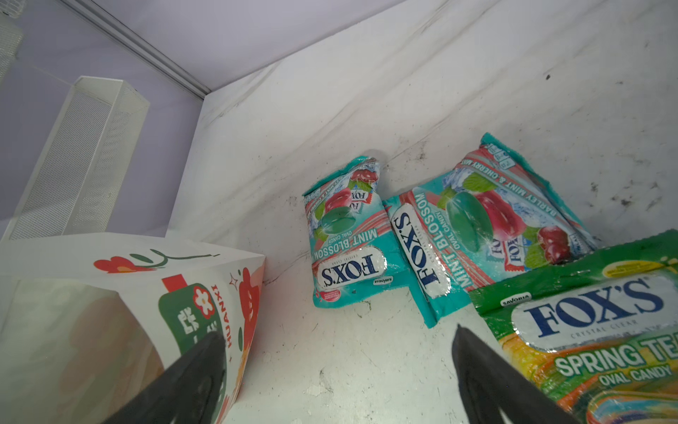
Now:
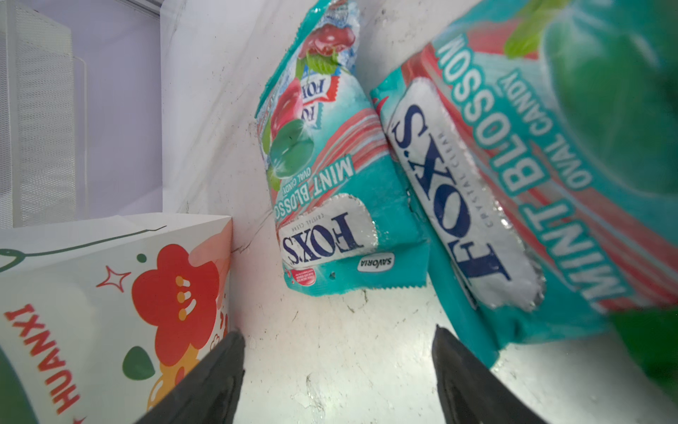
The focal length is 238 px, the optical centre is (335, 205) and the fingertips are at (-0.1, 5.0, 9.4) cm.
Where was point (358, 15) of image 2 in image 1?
[379, 167]
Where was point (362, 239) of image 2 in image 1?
[378, 268]
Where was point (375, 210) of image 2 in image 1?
[386, 254]
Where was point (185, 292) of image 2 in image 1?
[250, 302]
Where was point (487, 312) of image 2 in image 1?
[431, 302]
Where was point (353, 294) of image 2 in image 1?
[362, 305]
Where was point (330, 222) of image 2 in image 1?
[360, 259]
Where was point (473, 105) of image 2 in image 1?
[427, 218]
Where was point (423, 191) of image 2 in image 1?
[406, 248]
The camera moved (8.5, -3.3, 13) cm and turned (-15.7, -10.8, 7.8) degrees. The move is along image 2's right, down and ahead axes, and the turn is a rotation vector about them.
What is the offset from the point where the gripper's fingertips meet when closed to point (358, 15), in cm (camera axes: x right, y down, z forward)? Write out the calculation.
In image 1: (379, 167)
Lens distortion: small
With the camera's turn undone = (379, 167) rotated by (15.7, 10.8, -7.8) degrees = (423, 81)
Shift in y = 81 - 15 = 66 px
Pixels from centre = 81 - 205 = -124 px
Depth = (focal length * move down - pixels from centre * move ahead) / shift = (238 * (-3.3) - (-124) * 13) / 66 = (-785.4 - (-1612)) / 66 = 826.6 / 66 = 12.5 cm
Right of the camera ≈ 1.2 cm
Down from the camera ≈ -9.3 cm
Offset = (right, down, depth) - fingertips = (1.2, -9.3, 12.5) - (-0.1, 5.0, 9.4) = (1.3, -14.3, 3.1) cm
Between the fingers? no
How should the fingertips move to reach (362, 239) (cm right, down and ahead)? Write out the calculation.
In image 1: (378, 268)
Lens distortion: small
With the camera's turn undone = (378, 268) rotated by (15.7, 10.8, -7.8) degrees = (429, 193)
Shift in x = 429 - 362 = 67 px
Pixels from centre = 429 - 335 = 94 px
Depth = (focal length * move right - pixels from centre * move ahead) / shift = (238 * 8.5 - 94 * 13) / 67 = (2023 - 1222) / 67 = 801 / 67 = 12.0 cm
Right of the camera = (x - centre x) * depth / focal length = (362 - 335) * 12.0 / 238 = 1.4 cm
Down from the camera = (y - centre y) * depth / focal length = (239 - 205) * 12.0 / 238 = 1.7 cm
Offset = (right, down, depth) - fingertips = (1.4, 1.7, 12.0) - (-0.1, 5.0, 9.4) = (1.5, -3.3, 2.6) cm
Between the fingers? no
